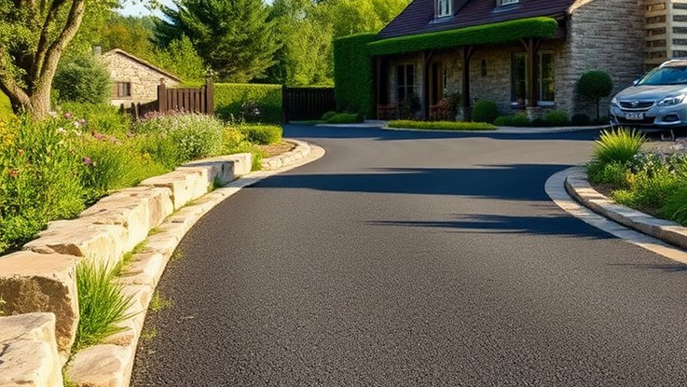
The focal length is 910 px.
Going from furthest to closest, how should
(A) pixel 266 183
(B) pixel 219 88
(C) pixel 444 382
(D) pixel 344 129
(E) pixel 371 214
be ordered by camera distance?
(B) pixel 219 88 > (D) pixel 344 129 > (A) pixel 266 183 > (E) pixel 371 214 > (C) pixel 444 382

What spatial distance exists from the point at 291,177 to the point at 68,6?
13.4m

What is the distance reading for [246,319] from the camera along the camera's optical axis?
18.9 ft

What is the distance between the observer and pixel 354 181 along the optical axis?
14.0 m

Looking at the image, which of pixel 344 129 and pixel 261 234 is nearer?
pixel 261 234

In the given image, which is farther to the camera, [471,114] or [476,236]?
[471,114]

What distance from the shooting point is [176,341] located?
5296 mm

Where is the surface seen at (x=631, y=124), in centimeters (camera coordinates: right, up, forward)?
(685, 164, 2150)

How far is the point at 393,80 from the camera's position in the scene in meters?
39.1

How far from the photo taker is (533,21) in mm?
28620

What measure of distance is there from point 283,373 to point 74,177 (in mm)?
4720

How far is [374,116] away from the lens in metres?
39.1

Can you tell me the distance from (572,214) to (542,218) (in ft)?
1.61

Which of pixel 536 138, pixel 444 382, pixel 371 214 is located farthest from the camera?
pixel 536 138

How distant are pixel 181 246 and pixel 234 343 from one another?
3533 millimetres

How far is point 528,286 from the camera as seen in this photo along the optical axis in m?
6.54

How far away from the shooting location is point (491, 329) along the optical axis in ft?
17.6

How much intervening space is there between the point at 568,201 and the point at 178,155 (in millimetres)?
6632

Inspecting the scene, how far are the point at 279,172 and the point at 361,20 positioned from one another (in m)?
49.2

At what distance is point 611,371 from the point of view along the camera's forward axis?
4.54 meters

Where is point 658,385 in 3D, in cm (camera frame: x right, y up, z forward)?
(152, -92, 432)

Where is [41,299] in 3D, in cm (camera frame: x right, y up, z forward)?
(-151, -53, 459)

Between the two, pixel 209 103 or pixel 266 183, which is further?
pixel 209 103
